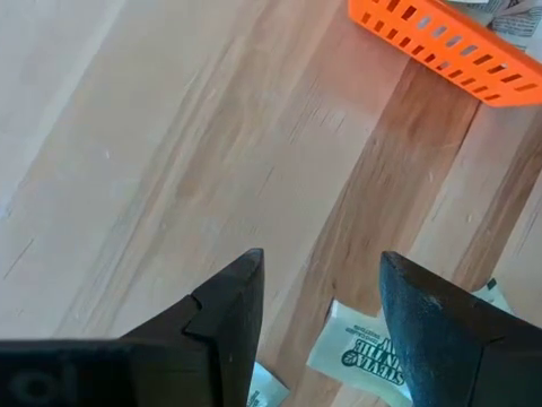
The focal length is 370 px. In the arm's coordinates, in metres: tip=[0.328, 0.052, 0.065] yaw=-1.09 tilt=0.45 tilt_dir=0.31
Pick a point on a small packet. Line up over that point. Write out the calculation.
Small packet: at (267, 390)
Going straight down, the gripper lands at: (303, 260)
Gap right in the picture ≈ -0.018 m
Gap up in the picture ≈ -0.061 m
Picture right, in the arm's axes = (cos(yaw), sin(yaw)) = (cos(-1.09), sin(-1.09)) = (0.462, -0.887)
Picture up, in the arm's axes = (-sin(yaw), cos(yaw)) = (0.887, 0.462)
Move = gap right × picture right + gap up × picture up = -0.018 × (0.462, -0.887) + (-0.061) × (0.887, 0.462) = (-0.062, -0.012) m
Target = tip + move = (0.328, 0.052) + (-0.062, -0.012) = (0.266, 0.040) m
Length of the move = √((-0.062)² + (-0.012)²) = 0.063 m
Lined up to begin with (within 0.02 m)? 0.063 ≥ 0.02, so no
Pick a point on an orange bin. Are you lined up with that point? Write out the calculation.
Orange bin: at (420, 26)
Going straight down, the gripper lands at: (303, 260)
Gap right in the picture ≈ 0.044 m
Gap up in the picture ≈ 0.095 m
Picture right, in the arm's axes = (cos(yaw), sin(yaw)) = (cos(-1.09), sin(-1.09)) = (0.462, -0.887)
Picture up, in the arm's axes = (-sin(yaw), cos(yaw)) = (0.887, 0.462)
Move = gap right × picture right + gap up × picture up = 0.044 × (0.462, -0.887) + 0.095 × (0.887, 0.462) = (0.105, 0.005) m
Target = tip + move = (0.328, 0.052) + (0.105, 0.005) = (0.433, 0.057) m
Length of the move = √(0.105² + 0.005²) = 0.105 m
Lined up (within 0.02 m)? 0.105 ≥ 0.02, so no
